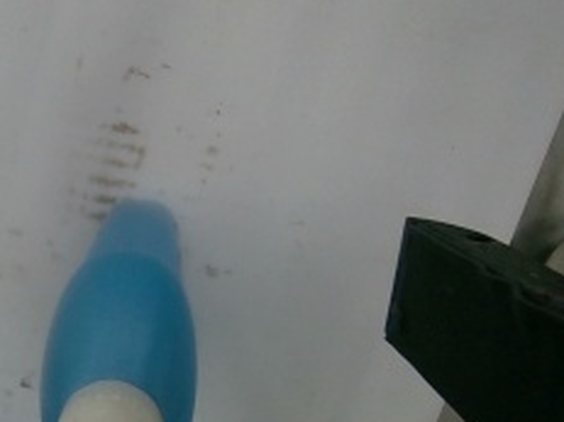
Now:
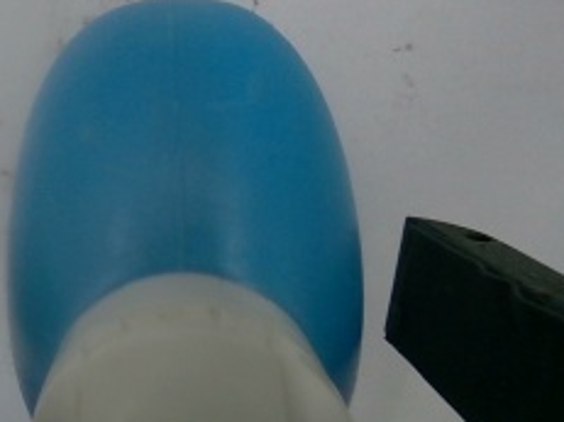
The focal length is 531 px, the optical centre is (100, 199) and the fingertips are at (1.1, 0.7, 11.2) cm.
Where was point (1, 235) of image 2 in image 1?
[11, 311]
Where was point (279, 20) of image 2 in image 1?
[217, 195]
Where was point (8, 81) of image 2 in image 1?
[32, 208]
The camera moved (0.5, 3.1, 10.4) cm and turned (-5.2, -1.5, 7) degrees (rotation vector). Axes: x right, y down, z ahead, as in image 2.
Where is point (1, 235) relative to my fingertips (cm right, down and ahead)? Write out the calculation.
Same point in image 1: (11, 311)
Lens distortion: small
Without the rotation = (11, 311) rotated by (5.2, 1.5, -7) degrees = (38, 270)
Shift in x = 38 - 1 = 37 px
Pixels from centre = 38 - 100 = -62 px
Depth = (focal length · move right - pixels from centre · move ahead) / shift = (531 · 0.5 - (-62) · 10.4) / 37 = (265.5 - (-644.8)) / 37 = 910.3 / 37 = 24.6 cm
Right of the camera = (x - centre x) · depth / focal length = (1 - 100) · 24.6 / 531 = -4.6 cm
Down from the camera = (y - centre y) · depth / focal length = (235 - 199) · 24.6 / 531 = 1.7 cm
Offset = (right, down, depth) - fingertips = (-4.6, 1.7, 24.6) - (1.1, 0.7, 11.2) = (-5.7, 1.0, 13.4) cm
If I closed now, would that point be between the fingertips? no
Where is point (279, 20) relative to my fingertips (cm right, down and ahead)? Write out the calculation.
Same point in image 1: (217, 195)
Lens distortion: small
Without the rotation = (217, 195) rotated by (5.2, 1.5, -7) degrees = (228, 131)
Shift in y = 131 - 20 = 111 px
Pixels from centre = 131 - 199 = -68 px
Depth = (focal length · move down - pixels from centre · move ahead) / shift = (531 · 3.1 - (-68) · 10.4) / 111 = (1646.1 - (-707.2)) / 111 = 2353.3 / 111 = 21.2 cm
Right of the camera = (x - centre x) · depth / focal length = (279 - 100) · 21.2 / 531 = 7.1 cm
Down from the camera = (y - centre y) · depth / focal length = (20 - 199) · 21.2 / 531 = -7.1 cm
Offset = (right, down, depth) - fingertips = (7.1, -7.1, 21.2) - (1.1, 0.7, 11.2) = (6.0, -7.8, 10.0) cm
If I closed now, would that point be between the fingertips? no
